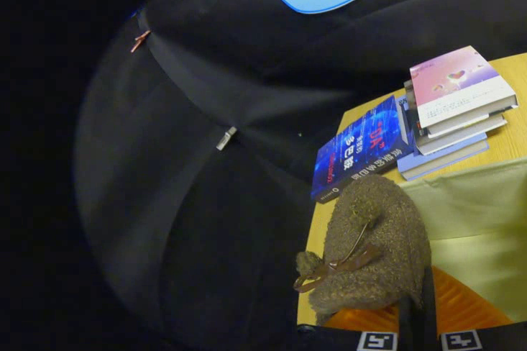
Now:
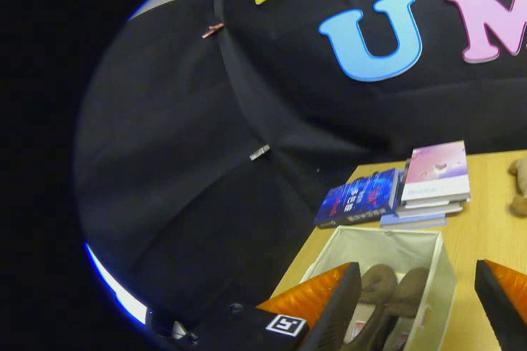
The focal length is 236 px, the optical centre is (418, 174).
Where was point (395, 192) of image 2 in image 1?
[406, 123]
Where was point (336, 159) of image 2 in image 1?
[317, 115]
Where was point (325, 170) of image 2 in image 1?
[308, 133]
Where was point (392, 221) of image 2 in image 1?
[415, 163]
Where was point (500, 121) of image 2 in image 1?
[502, 24]
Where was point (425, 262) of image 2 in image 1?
[506, 209]
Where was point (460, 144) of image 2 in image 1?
[469, 48]
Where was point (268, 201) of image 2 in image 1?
[256, 189]
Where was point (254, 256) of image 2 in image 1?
[264, 259]
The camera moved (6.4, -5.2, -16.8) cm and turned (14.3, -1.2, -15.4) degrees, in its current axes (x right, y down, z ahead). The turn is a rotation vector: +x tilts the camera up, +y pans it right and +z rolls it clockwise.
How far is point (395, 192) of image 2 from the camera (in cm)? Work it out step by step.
In image 1: (406, 123)
Lens distortion: too large to triangulate
Depth by eye ≈ 60.0 cm
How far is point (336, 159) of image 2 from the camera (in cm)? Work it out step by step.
In image 1: (317, 115)
Lens distortion: too large to triangulate
Depth by eye ≈ 96.0 cm
